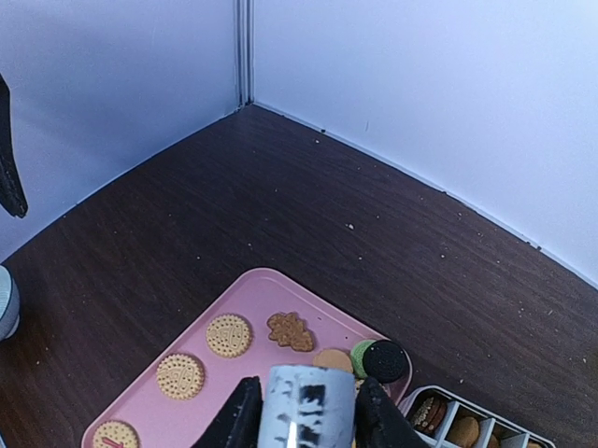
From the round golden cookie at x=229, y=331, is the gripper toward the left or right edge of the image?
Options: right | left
right
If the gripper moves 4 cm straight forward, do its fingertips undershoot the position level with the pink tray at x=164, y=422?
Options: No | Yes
Yes
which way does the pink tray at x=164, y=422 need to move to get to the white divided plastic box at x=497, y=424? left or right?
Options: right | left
right
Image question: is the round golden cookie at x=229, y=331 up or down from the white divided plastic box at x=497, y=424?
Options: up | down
up
